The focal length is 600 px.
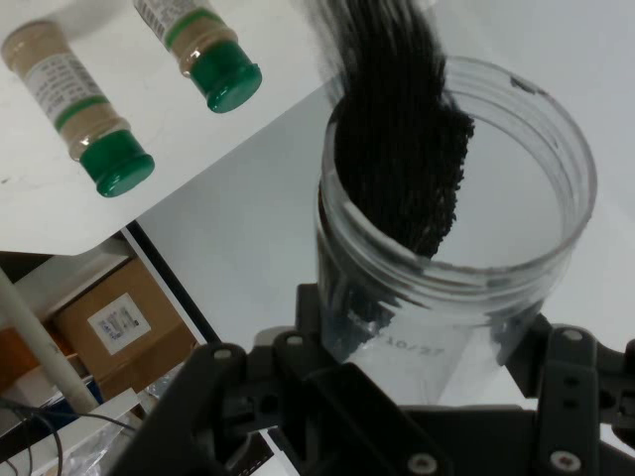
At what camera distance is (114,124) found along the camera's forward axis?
1.116ft

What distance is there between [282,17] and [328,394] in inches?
18.80

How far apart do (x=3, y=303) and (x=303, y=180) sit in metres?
0.59

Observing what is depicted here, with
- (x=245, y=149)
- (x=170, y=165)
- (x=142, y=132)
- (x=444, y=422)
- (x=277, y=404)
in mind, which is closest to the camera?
(x=444, y=422)

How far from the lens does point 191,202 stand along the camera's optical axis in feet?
3.28

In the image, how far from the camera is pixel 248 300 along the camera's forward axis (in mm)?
995

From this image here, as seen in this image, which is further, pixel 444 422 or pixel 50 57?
pixel 50 57

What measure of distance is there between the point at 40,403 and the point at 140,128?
0.79 metres

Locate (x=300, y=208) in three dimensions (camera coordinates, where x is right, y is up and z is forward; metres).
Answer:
(-0.029, 0.046, 0.963)

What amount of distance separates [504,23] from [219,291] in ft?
1.97

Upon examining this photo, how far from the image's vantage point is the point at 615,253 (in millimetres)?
882

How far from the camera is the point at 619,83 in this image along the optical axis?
80.8 centimetres

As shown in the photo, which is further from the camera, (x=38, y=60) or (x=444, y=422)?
(x=38, y=60)

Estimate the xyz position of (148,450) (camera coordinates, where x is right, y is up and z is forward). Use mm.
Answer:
(-29, -36, 103)

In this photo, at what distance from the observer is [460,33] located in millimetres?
899

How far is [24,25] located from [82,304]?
101.0 cm

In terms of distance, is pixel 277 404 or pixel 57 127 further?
pixel 57 127

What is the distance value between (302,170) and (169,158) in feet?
1.09

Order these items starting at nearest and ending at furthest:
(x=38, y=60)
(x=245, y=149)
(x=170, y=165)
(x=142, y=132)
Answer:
(x=38, y=60)
(x=142, y=132)
(x=170, y=165)
(x=245, y=149)

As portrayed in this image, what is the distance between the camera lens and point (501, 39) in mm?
865

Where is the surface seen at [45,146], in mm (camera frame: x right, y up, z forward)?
(-211, 71, 469)

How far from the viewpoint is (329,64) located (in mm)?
725

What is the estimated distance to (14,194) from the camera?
19.96 inches
